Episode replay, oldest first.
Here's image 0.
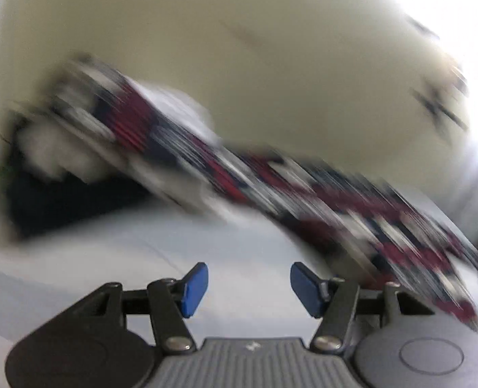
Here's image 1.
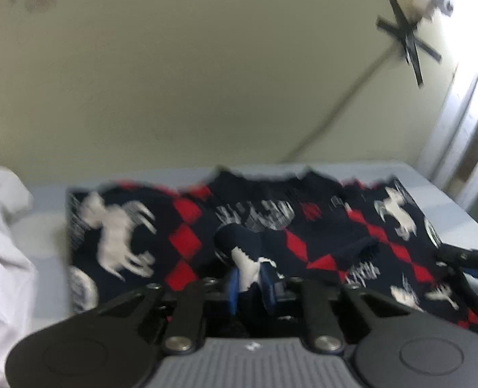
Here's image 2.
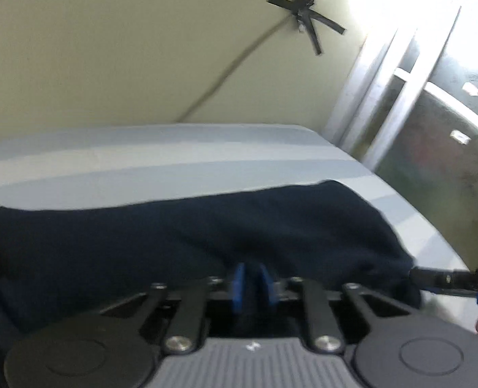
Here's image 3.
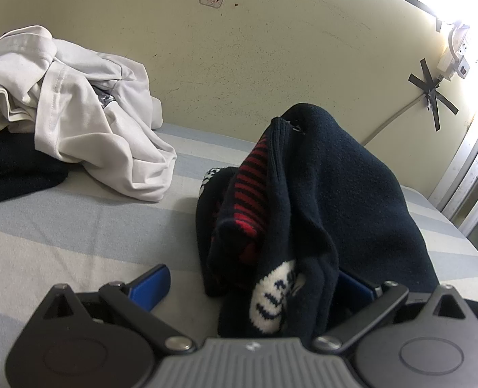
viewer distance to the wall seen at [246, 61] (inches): 15.6
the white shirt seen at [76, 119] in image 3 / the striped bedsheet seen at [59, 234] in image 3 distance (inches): 4.4
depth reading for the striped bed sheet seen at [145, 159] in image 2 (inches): 12.4
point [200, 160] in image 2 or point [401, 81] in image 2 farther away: point [401, 81] in image 2
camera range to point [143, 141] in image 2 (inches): 13.9
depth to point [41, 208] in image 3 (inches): 6.7
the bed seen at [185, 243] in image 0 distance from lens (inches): 10.5
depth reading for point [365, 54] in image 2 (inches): 21.5
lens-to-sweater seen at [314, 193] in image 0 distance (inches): 15.8
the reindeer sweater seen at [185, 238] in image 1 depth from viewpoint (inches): 7.3
